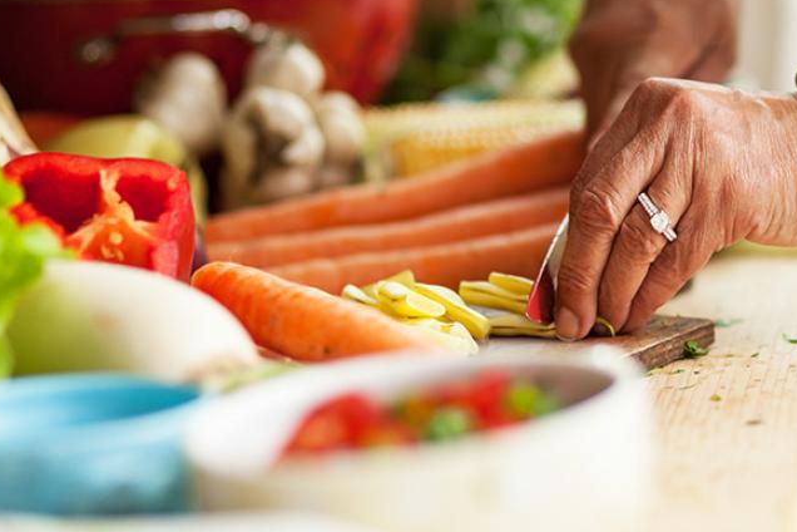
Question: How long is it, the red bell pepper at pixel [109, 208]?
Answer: ~0.08 meters

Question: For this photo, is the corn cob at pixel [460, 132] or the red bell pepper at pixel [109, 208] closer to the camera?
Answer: the red bell pepper

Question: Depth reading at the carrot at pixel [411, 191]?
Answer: ~1.28 meters

